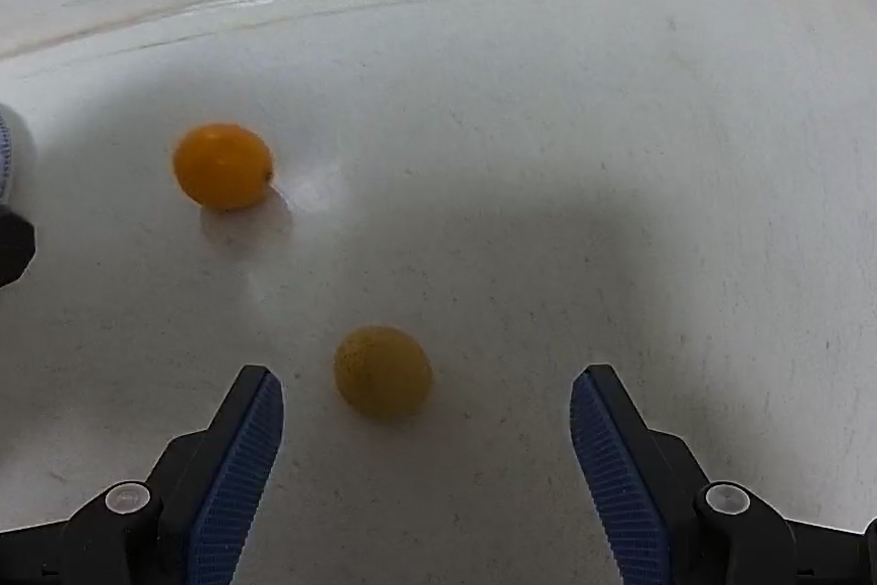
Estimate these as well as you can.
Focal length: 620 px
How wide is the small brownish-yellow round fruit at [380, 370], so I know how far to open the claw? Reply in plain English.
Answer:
I'd put it at 25 millimeters.
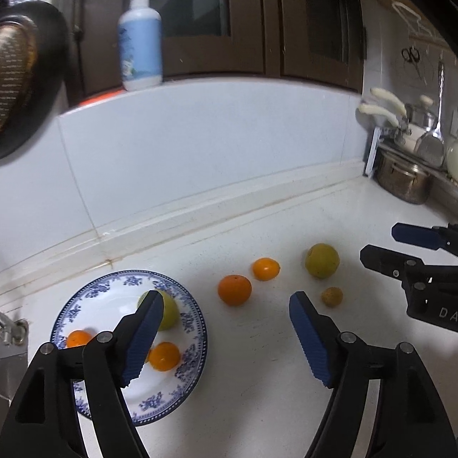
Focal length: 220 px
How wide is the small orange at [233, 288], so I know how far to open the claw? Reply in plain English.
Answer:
I'd put it at 37 millimeters.
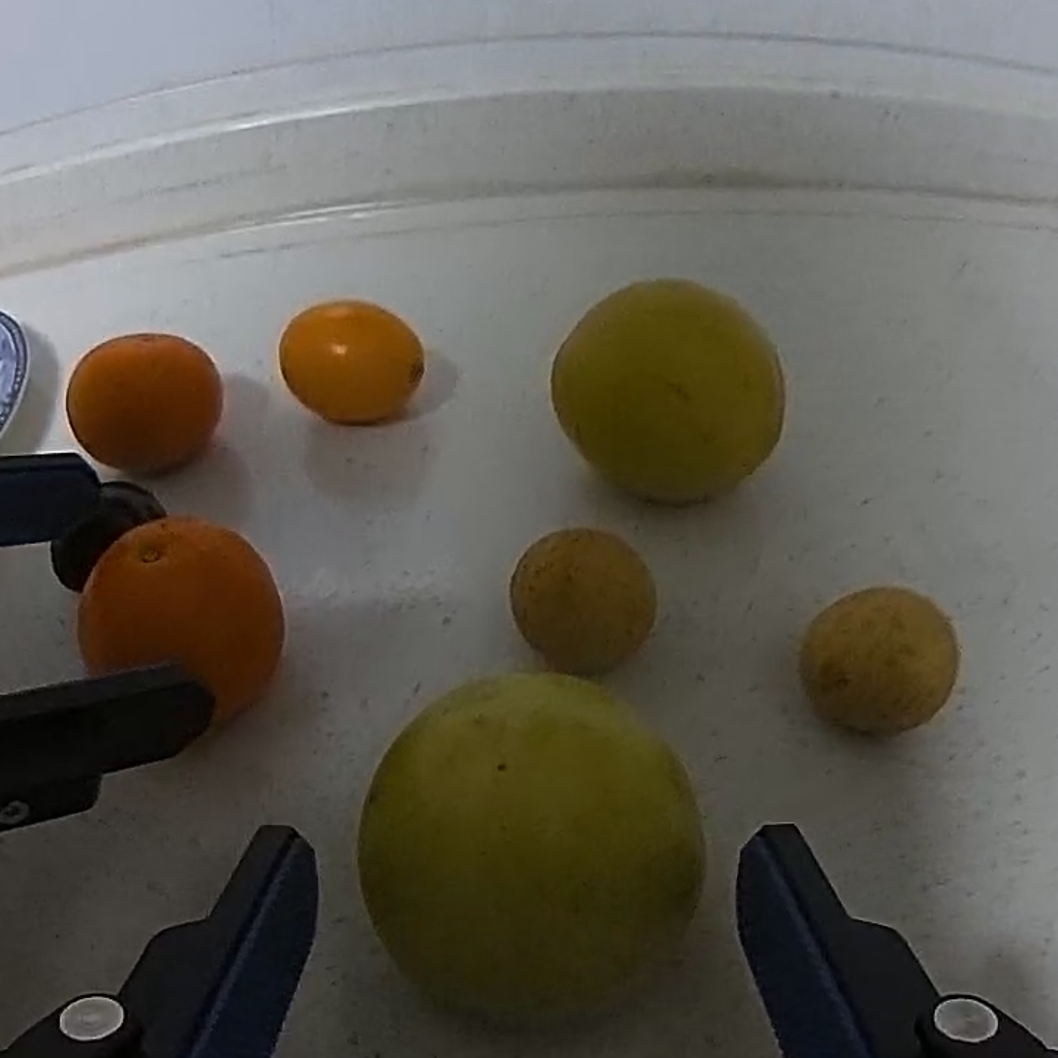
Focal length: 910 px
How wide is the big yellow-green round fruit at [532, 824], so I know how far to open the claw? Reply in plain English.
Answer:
I'd put it at 43 millimeters.
